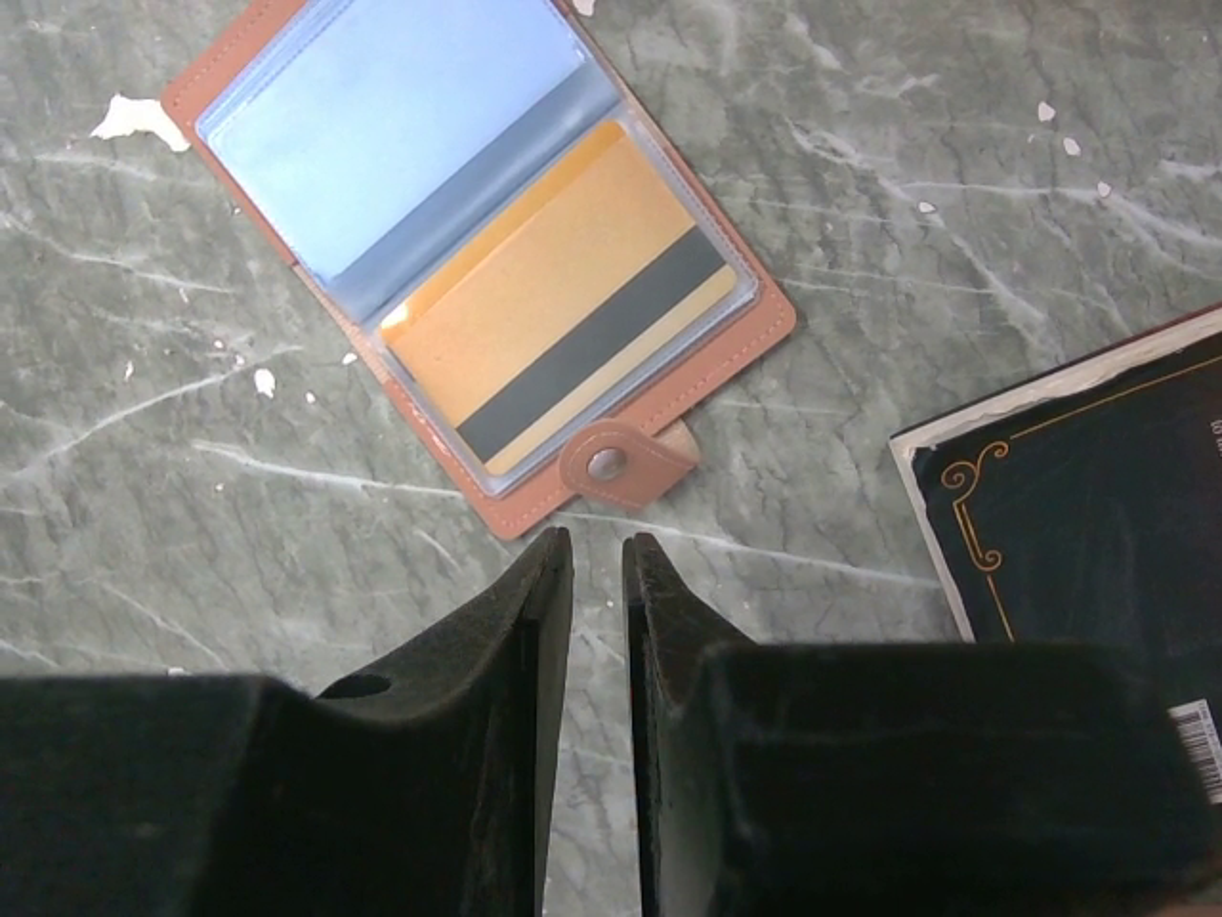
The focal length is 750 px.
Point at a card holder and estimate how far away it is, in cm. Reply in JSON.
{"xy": [524, 258], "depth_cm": 20.0}
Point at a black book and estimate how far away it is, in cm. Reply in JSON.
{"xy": [1066, 491], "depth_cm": 18.2}
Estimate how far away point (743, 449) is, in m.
0.209
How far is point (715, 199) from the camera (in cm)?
20.0
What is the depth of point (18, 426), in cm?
24.2
